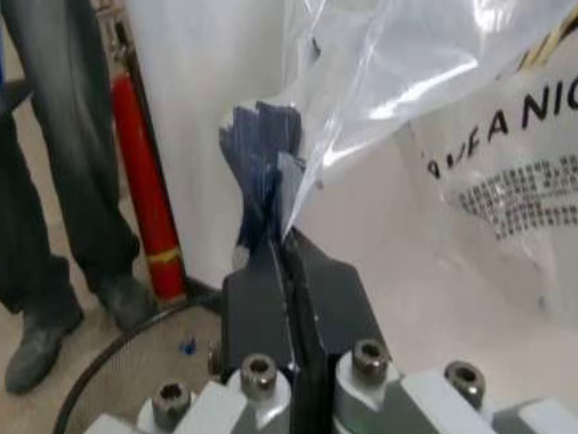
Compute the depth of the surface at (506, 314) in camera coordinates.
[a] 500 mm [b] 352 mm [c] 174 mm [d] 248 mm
[a]
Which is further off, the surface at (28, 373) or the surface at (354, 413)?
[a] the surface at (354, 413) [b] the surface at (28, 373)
[b]
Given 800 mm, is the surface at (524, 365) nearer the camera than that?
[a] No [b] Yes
[b]
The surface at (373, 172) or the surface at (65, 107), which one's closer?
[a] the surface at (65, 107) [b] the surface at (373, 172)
[b]
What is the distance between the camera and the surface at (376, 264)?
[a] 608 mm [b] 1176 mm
[a]
